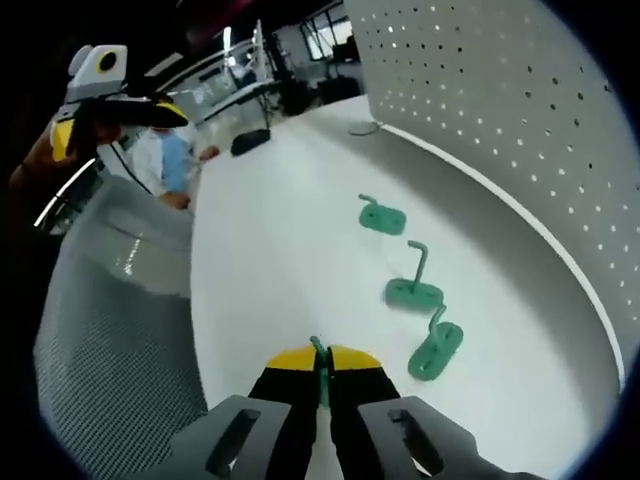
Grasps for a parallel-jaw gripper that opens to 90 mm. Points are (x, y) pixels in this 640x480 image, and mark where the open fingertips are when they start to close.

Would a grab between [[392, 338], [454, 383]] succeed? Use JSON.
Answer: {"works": false, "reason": "slips"}

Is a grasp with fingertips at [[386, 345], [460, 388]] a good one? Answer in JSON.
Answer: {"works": false, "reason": "slips"}

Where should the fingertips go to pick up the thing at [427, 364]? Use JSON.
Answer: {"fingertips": [[412, 312], [472, 356]]}

